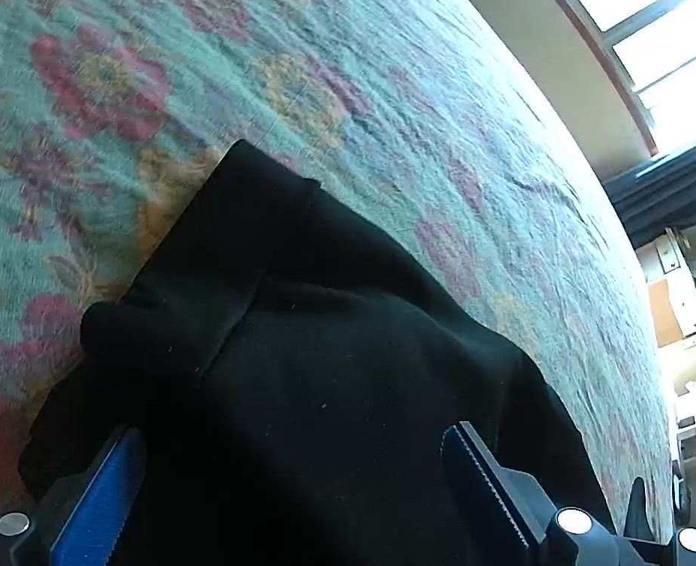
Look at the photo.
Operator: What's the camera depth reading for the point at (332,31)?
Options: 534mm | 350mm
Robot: 350mm
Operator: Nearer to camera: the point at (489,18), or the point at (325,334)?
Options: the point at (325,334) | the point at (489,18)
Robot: the point at (325,334)
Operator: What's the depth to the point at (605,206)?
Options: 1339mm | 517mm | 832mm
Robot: 1339mm
